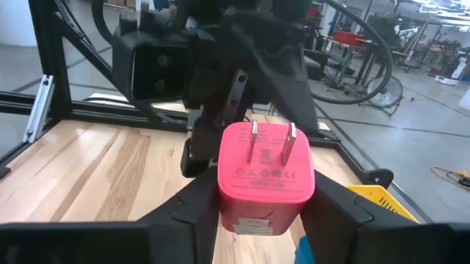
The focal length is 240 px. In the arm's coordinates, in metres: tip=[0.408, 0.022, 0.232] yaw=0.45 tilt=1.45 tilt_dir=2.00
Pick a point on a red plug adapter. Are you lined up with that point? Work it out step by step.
Red plug adapter: pixel (266, 178)
Where the gripper would land if lowered vertically: (259, 174)
Offset right in the image ≈ -0.002 m
Offset up in the image ≈ -0.021 m
Image right, in the arm's axes = (cos(yaw), sin(yaw)) = (cos(0.45), sin(0.45)) = (0.900, 0.435)
Image up, in the arm's axes = (-sin(yaw), cos(yaw)) = (-0.435, 0.900)
Move = offset right * image right + offset up * image up = -0.002 * (0.900, 0.435) + (-0.021) * (-0.435, 0.900) = (0.007, -0.020) m
New position = tip + move = (0.408, 0.022) + (0.007, -0.020) = (0.415, 0.002) m
Distance to move = sqrt(0.007^2 + (-0.020)^2) = 0.021 m
Lined up (within 0.02 m)? 0.021 >= 0.02, so no
